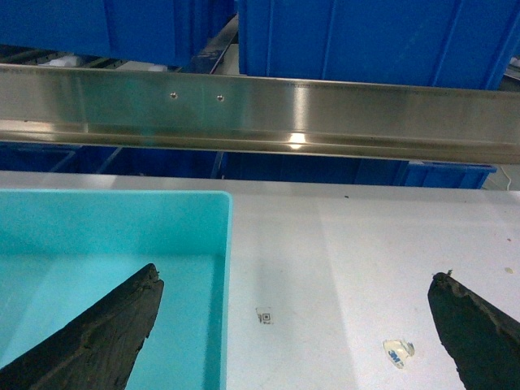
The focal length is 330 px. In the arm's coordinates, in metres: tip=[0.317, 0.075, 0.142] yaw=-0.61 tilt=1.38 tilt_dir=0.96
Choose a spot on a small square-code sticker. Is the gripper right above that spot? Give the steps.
Small square-code sticker: pixel (265, 314)
Where the gripper would land: below the picture
Gap right in the picture ≈ -0.006 m
Gap up in the picture ≈ 0.124 m
Picture right, in the arm's axes = (cos(yaw), sin(yaw)) = (cos(-0.61), sin(-0.61)) = (0.820, -0.573)
Picture up, in the arm's axes = (-sin(yaw), cos(yaw)) = (0.573, 0.820)
Move = gap right × picture right + gap up × picture up = -0.006 × (0.820, -0.573) + 0.124 × (0.573, 0.820) = (0.066, 0.105) m
Goal = tip + move = (0.317, 0.075) + (0.066, 0.105) = (0.383, 0.180) m
Distance to move = √(0.066² + 0.105²) = 0.124 m
Lined up (within 0.02 m)? 0.124 ≥ 0.02, so no
